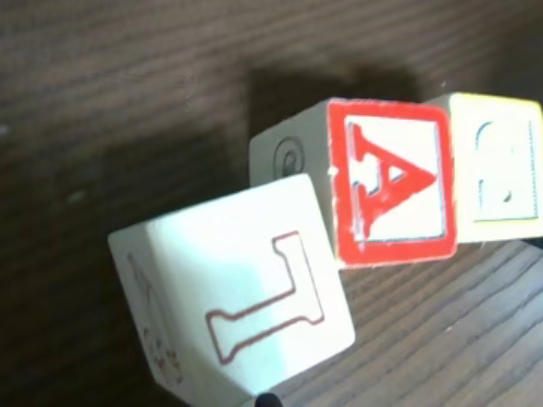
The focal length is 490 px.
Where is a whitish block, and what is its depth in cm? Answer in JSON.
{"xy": [503, 205], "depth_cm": 10.6}
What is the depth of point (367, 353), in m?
0.124
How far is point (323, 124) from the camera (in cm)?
8.3
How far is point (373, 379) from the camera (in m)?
0.124
